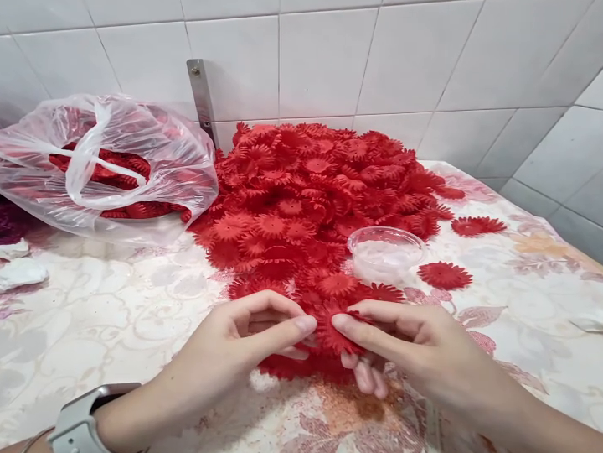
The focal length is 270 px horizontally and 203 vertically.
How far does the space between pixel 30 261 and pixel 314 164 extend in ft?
1.382

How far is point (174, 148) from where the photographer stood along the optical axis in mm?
339

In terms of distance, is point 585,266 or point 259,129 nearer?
point 259,129

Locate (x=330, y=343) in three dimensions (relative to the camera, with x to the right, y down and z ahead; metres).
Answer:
(0.017, 0.103, 0.192)

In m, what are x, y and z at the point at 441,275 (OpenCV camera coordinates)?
(0.146, 0.069, 0.326)

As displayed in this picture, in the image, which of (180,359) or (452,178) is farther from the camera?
(452,178)

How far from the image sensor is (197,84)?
43.3 centimetres

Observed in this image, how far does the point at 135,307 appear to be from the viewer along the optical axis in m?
0.266

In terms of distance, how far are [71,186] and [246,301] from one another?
0.238 metres

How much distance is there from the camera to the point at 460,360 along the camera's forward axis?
172 mm

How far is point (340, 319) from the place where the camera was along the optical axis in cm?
19.6

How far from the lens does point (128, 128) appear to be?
29.8 centimetres

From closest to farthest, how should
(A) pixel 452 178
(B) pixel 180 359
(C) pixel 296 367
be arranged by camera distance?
(B) pixel 180 359, (C) pixel 296 367, (A) pixel 452 178

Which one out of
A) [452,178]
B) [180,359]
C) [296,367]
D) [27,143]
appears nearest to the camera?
[180,359]

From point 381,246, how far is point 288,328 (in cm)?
18.4

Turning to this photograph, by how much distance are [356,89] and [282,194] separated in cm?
32.6

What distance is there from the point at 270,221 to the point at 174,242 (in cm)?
14.9

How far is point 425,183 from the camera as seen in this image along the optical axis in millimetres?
392

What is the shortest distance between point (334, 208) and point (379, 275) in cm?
11.7

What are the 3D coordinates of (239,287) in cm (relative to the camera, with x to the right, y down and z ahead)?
(-7.0, 8.9, 29.2)

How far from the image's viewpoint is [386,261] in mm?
291

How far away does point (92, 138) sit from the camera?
0.250 metres
